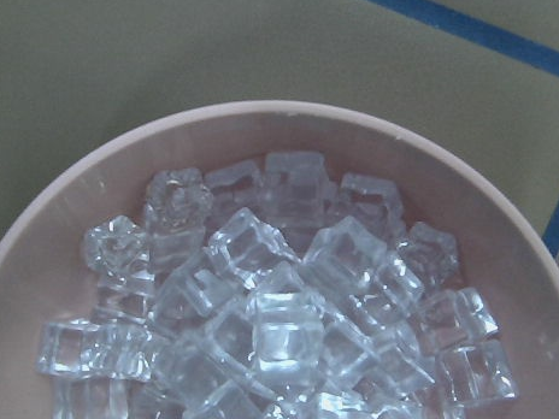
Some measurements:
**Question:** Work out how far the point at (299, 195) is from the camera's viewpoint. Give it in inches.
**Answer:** 8.4 in

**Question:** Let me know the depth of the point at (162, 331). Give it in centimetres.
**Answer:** 21.7 cm

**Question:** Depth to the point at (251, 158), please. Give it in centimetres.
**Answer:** 21.5 cm

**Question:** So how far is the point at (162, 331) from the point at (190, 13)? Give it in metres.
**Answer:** 0.142 m

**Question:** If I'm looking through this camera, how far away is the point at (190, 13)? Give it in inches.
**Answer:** 10.0 in

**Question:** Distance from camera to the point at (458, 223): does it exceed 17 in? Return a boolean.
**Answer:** False

